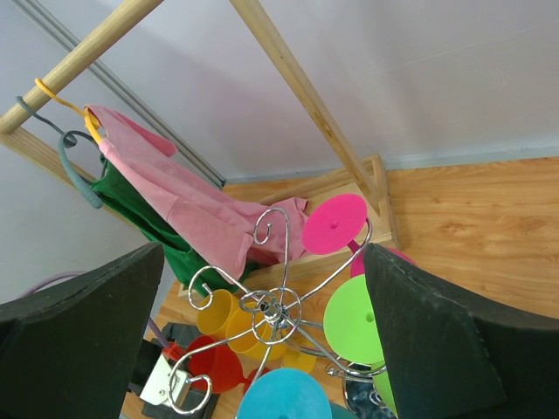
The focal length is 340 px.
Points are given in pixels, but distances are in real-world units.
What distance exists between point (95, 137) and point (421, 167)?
0.65 m

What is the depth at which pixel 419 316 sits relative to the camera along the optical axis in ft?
0.31

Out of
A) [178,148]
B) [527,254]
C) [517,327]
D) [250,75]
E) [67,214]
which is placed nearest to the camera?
[517,327]

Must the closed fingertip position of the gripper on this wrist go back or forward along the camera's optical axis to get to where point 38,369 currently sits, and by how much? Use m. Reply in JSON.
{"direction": "back", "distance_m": 0.077}

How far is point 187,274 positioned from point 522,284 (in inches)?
22.52

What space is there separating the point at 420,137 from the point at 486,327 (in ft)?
2.39

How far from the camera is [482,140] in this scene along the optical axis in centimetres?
66.6

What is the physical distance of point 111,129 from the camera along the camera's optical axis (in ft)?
2.05

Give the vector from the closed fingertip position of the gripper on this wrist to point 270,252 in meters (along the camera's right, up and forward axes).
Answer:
(-0.008, -0.080, 0.598)

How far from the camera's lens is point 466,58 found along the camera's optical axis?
0.55 meters

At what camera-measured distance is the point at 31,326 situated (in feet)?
0.23

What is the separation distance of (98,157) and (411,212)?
0.81 metres

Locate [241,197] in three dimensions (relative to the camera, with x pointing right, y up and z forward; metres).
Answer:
(-0.113, 0.030, 1.087)

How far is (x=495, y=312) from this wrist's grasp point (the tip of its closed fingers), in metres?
0.09

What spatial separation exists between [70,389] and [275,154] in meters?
0.91

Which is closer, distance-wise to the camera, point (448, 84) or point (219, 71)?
point (448, 84)

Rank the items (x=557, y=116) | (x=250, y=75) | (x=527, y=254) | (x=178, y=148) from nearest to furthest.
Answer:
(x=527, y=254) → (x=557, y=116) → (x=250, y=75) → (x=178, y=148)

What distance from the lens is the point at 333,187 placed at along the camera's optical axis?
841 millimetres

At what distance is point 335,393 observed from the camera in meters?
0.57

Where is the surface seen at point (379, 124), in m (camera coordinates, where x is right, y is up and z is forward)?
(0.222, 0.179, 0.734)

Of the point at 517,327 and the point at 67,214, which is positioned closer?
the point at 517,327

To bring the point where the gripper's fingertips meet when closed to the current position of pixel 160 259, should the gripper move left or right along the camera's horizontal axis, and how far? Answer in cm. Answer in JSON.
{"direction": "left", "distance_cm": 4.4}

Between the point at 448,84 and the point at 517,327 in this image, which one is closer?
the point at 517,327

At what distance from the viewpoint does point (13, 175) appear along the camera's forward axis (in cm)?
78.0

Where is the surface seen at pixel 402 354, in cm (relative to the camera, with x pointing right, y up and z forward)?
(3.9, -4.6, 10.6)

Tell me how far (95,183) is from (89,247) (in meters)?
0.45

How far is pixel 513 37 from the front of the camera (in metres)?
0.49
